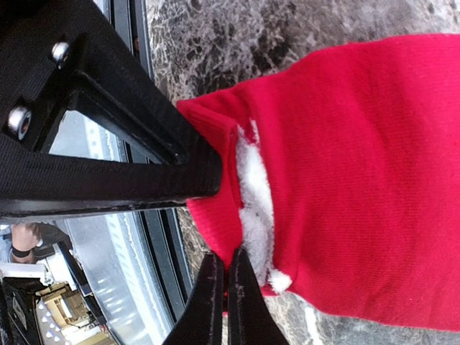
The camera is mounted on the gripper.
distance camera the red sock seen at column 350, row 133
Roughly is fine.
approx. 6 centimeters

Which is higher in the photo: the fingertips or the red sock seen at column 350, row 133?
the red sock seen at column 350, row 133

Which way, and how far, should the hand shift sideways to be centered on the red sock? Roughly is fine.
right 3 centimeters

